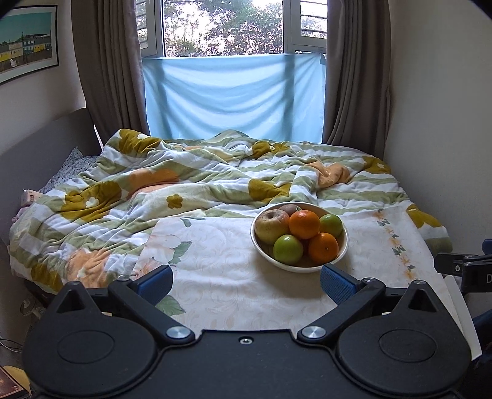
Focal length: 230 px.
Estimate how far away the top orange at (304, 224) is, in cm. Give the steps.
Real span ≈ 5.8 cm
Opposite edges: (288, 224), (320, 224)
Span in pixels = 320 - 288 = 32 px
Distance = focal length · real span / span in pixels = 230 · 5.8 / 32 = 41.7 cm
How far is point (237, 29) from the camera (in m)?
1.164
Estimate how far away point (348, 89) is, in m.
1.179
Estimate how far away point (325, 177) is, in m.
0.986
